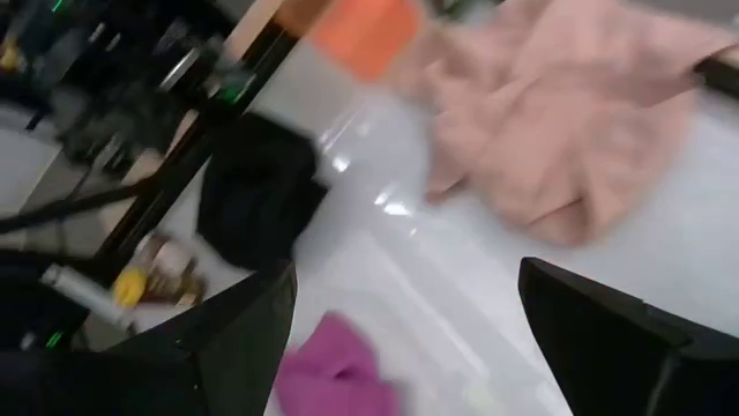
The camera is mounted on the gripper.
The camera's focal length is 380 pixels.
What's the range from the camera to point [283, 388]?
40.5cm, roughly.

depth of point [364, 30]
Somewhere near 46.4cm.

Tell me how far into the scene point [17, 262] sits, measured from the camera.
Its depth is about 57.9cm.

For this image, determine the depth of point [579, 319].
Approximately 7.9cm.

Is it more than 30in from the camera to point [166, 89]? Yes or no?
no

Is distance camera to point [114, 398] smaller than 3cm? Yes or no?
no

